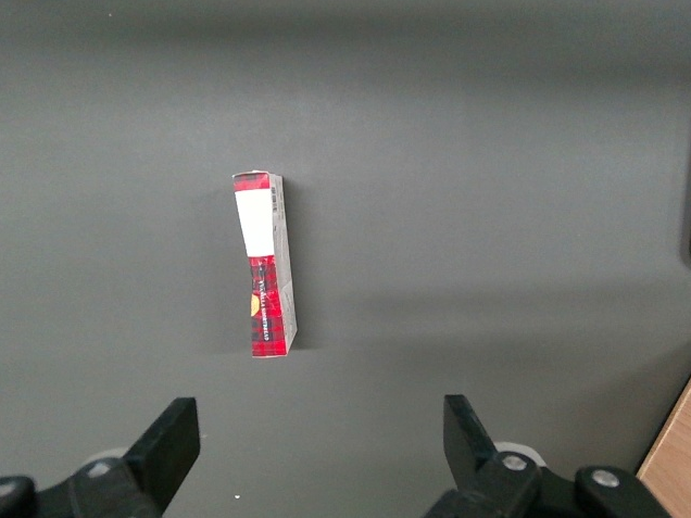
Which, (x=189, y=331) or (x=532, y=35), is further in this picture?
(x=189, y=331)

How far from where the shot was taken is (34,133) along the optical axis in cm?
51.0

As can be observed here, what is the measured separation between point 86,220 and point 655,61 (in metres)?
0.711

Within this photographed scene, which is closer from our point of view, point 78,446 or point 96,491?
point 96,491

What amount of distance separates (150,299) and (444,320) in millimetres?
383

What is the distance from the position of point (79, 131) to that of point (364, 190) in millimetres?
350

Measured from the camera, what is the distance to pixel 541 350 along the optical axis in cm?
55.4

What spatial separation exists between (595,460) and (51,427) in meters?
0.784

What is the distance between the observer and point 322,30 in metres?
0.488

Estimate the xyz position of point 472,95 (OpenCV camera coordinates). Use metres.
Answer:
(0.149, -0.193, 0.497)

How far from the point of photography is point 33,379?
565 mm

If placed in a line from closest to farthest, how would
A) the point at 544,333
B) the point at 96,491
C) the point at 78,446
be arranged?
the point at 96,491
the point at 544,333
the point at 78,446

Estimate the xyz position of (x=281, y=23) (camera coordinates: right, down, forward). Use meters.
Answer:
(-0.073, -0.271, 0.487)

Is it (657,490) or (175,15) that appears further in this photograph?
(657,490)

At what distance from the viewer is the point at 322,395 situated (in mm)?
568

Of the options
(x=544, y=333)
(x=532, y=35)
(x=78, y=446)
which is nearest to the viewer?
(x=532, y=35)

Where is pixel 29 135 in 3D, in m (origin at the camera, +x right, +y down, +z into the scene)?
(-0.380, -0.149, 0.510)

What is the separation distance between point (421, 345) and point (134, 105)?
46.3 centimetres

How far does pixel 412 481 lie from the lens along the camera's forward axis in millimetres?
596

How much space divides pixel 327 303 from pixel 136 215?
263 millimetres

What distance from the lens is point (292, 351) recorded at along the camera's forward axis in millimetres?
582

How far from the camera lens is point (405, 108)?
0.501 m

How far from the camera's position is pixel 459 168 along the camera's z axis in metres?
0.513
